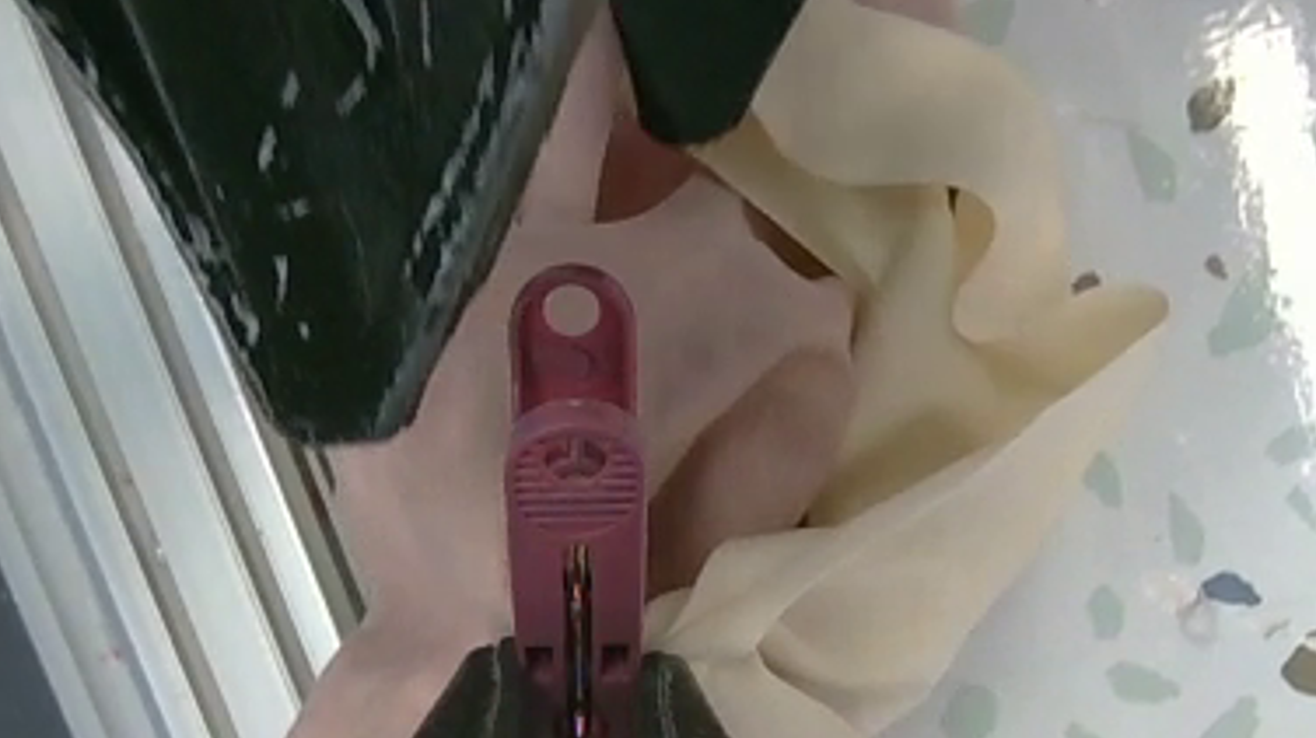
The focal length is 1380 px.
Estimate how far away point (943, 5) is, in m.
0.26
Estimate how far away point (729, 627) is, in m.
0.15
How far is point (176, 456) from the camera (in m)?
0.34
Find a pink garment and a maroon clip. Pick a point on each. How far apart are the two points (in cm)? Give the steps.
Pink garment: pixel (743, 337), depth ≈ 17.4 cm
Maroon clip: pixel (579, 449), depth ≈ 13.2 cm
Difference across the image ≈ 2.6 cm
Depth difference = 17.4 - 13.2 = 4.2 cm
Straight-line distance = √(difference across the image² + depth difference²) = √(2.6² + 4.2²) = 4.9 cm
